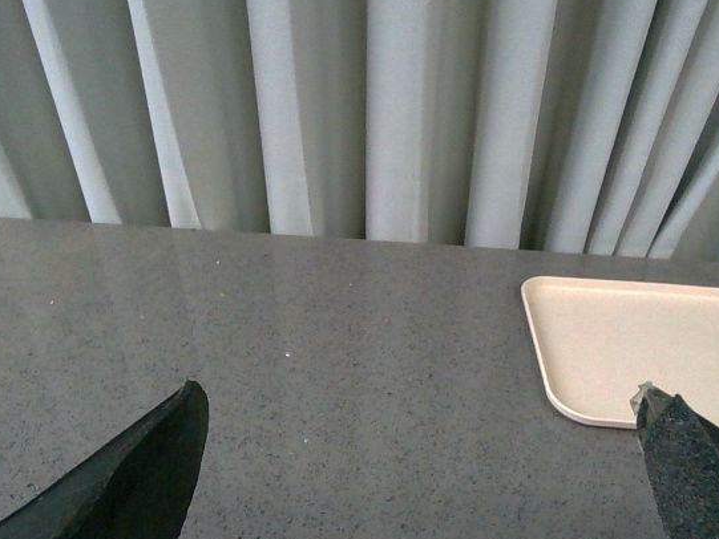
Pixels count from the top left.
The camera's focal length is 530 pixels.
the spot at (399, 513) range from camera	13 in.
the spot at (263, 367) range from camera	19 in.
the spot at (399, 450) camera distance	15 in.
